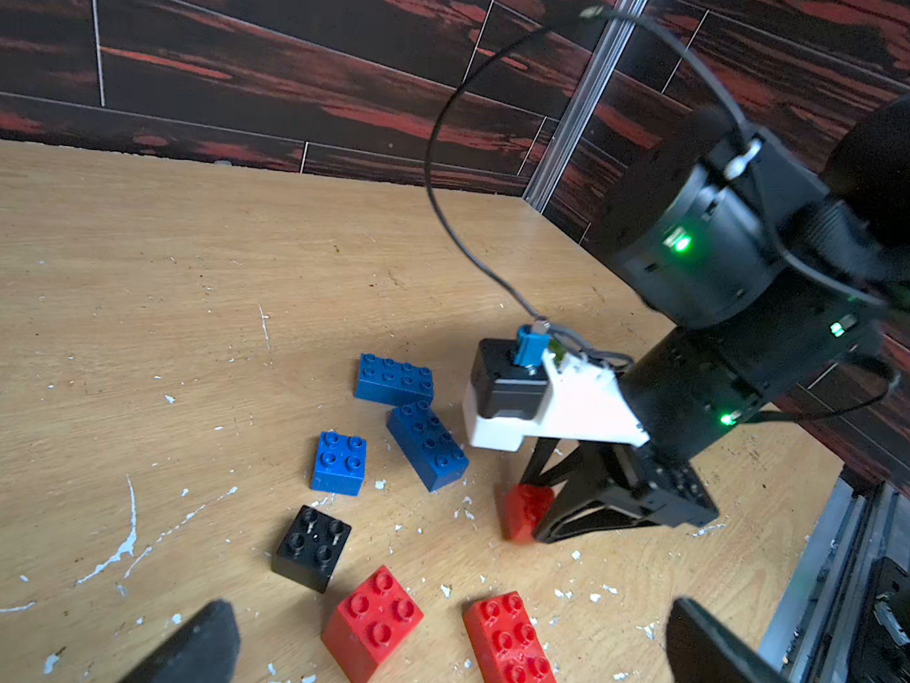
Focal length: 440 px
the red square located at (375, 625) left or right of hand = left
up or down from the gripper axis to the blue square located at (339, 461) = down
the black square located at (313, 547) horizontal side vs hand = left
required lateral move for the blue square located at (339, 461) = left
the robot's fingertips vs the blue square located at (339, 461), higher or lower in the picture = lower
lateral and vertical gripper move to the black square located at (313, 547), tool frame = left: 67 mm / down: 102 mm
